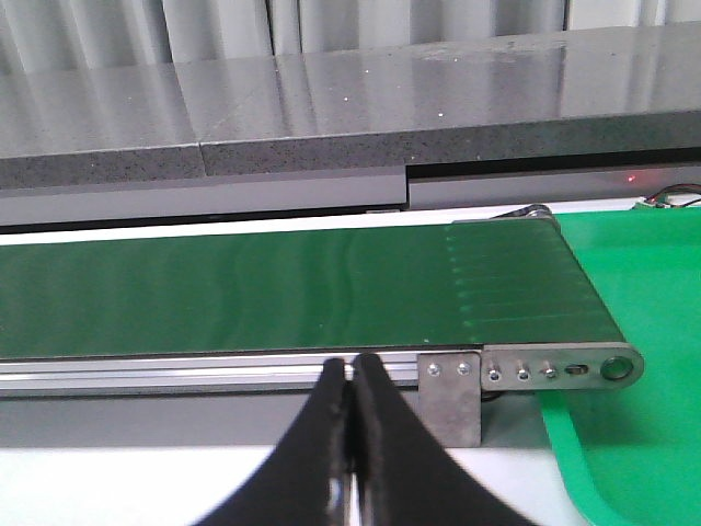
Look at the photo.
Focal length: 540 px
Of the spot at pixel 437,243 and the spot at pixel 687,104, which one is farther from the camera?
Of the spot at pixel 687,104 and the spot at pixel 437,243, the more distant from the viewpoint is the spot at pixel 687,104.
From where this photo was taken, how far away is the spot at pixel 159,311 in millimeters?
The camera depth at the spot at pixel 159,311 is 347 millimetres.
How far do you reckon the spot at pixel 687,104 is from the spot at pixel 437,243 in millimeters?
The vector from the spot at pixel 687,104 to the spot at pixel 437,243 has a length of 353 millimetres.
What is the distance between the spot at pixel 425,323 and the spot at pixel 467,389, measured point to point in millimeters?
The spot at pixel 467,389 lies at a distance from the spot at pixel 425,323 of about 42 millimetres.
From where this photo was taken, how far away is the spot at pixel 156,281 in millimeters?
The camera is separated from the spot at pixel 156,281 by 382 millimetres.
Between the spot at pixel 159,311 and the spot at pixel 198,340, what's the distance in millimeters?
Between the spot at pixel 159,311 and the spot at pixel 198,340, the distance is 47 millimetres.
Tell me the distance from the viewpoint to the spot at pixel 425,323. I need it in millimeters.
The spot at pixel 425,323 appears at a camera distance of 311 millimetres.
